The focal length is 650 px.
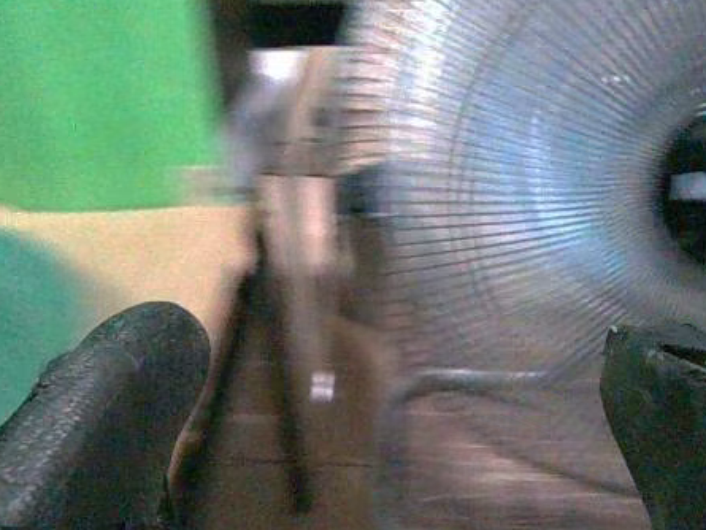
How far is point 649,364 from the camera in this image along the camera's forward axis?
86mm

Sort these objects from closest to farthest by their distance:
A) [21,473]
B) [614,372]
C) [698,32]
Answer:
[21,473]
[614,372]
[698,32]

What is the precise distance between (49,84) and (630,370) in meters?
0.358

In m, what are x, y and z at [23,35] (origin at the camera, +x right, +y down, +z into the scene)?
(-0.175, -0.122, 0.346)

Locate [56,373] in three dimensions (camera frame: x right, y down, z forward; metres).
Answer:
(-0.036, 0.013, 0.078)

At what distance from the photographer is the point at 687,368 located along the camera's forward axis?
0.260 ft

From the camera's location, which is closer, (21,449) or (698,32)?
(21,449)

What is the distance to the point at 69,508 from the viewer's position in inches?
2.49

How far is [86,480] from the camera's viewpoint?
0.066 m

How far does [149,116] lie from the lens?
371 millimetres

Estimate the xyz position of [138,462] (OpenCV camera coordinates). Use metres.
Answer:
(-0.024, 0.022, 0.071)

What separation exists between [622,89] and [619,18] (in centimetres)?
3.1

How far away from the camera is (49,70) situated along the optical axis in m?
0.355

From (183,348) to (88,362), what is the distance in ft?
0.045

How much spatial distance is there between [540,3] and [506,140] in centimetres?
6.4

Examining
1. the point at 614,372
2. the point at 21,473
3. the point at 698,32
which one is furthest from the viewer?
the point at 698,32

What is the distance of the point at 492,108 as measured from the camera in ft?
1.070

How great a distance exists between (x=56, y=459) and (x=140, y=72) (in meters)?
0.329

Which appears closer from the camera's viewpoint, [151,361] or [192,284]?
[151,361]

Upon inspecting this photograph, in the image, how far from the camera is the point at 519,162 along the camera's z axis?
32.8cm

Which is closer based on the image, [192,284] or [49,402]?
[49,402]

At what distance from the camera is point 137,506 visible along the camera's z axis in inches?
2.67
